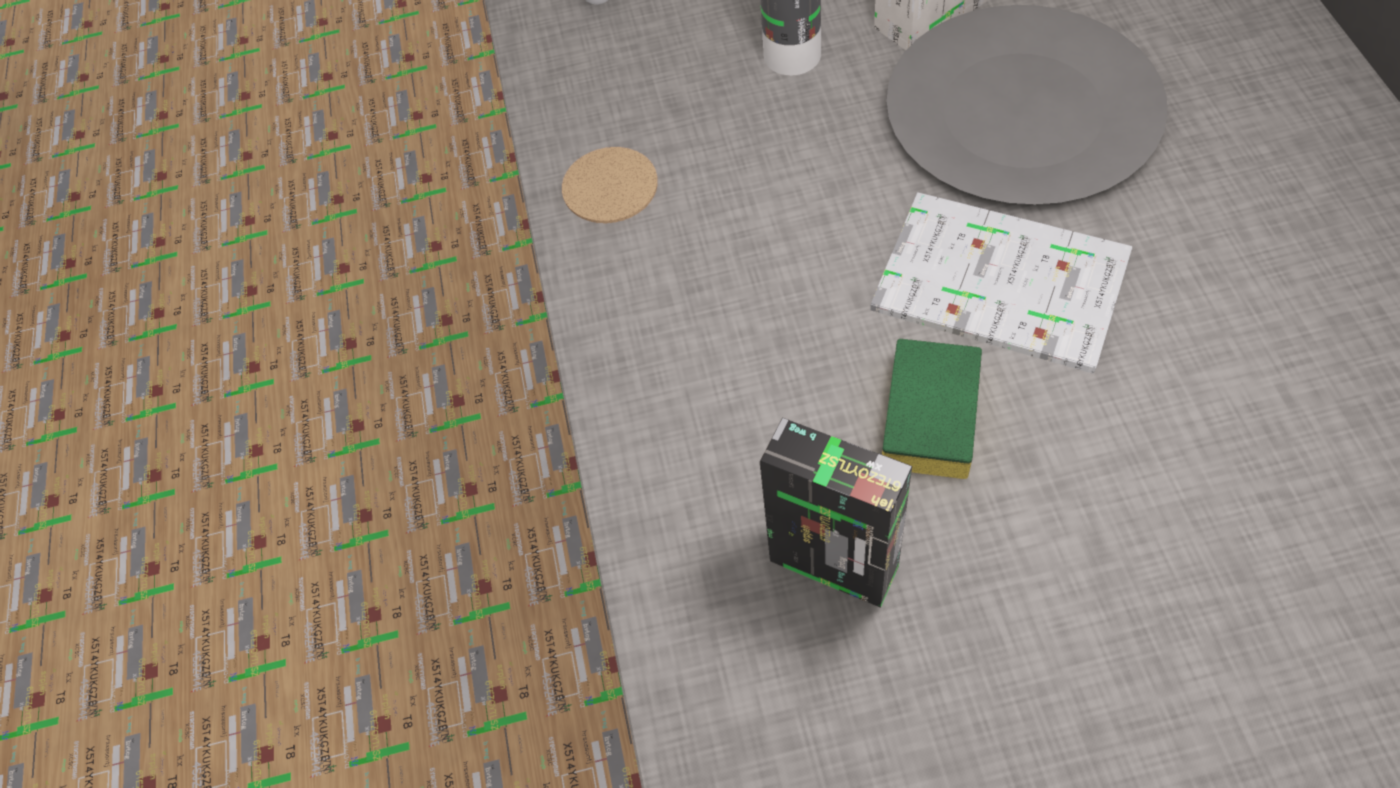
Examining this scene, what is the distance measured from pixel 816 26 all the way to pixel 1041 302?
37.0 cm

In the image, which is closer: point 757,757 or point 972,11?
point 757,757

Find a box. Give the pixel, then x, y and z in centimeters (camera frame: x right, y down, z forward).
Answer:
(834,510), at (9.1, 7.9, 78.9)

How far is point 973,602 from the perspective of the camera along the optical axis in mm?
894

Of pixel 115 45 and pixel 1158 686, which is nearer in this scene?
pixel 1158 686

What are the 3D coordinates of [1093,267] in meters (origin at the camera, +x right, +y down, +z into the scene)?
(0.349, -0.112, 1.032)

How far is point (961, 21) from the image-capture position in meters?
1.196

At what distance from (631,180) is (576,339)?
188 millimetres

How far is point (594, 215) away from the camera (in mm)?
1124

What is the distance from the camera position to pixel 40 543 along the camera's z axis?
6.134 ft

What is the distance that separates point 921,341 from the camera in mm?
980

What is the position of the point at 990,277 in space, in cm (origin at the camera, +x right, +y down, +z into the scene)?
(25.9, -10.4, 103.6)

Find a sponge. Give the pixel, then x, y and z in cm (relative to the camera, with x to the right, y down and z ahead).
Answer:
(933, 407), at (19.0, 1.1, 94.6)

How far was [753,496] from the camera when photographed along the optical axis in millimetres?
958

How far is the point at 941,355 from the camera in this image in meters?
0.971

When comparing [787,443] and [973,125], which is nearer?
[787,443]

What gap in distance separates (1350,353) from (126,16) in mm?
2503

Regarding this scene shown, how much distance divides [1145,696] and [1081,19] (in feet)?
2.266

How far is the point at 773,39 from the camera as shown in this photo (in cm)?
117.0
